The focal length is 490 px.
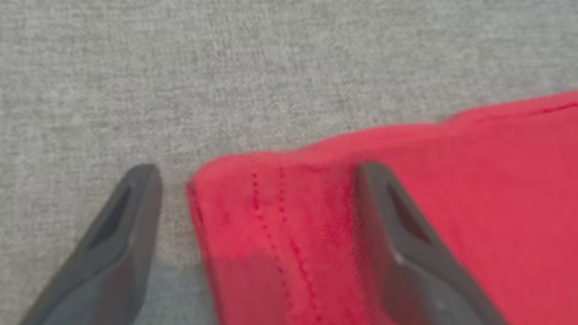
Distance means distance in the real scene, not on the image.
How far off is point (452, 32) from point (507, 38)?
1.5 centimetres

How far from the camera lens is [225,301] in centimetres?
9.3

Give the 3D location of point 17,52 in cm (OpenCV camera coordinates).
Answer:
(-5.8, -2.4, 10.3)

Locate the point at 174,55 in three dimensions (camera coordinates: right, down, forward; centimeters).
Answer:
(-2.6, -2.4, 10.9)

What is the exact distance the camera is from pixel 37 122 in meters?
0.099

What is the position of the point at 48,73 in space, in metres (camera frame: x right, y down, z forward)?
(-0.051, -0.019, 0.103)

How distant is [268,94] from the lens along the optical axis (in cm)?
10.9

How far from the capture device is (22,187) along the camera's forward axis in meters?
0.094

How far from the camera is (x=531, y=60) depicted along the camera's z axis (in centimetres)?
12.5

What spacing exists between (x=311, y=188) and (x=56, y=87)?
5.7 centimetres

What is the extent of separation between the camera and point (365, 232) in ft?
0.318

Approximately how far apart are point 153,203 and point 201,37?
0.041 metres

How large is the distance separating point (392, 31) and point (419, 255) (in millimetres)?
63

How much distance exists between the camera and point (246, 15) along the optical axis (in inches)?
4.54

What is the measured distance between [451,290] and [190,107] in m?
0.063

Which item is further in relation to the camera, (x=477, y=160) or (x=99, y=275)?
(x=477, y=160)

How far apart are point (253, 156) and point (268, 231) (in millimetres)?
16

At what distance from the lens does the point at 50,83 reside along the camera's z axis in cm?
10.2

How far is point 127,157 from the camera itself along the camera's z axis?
9.9cm
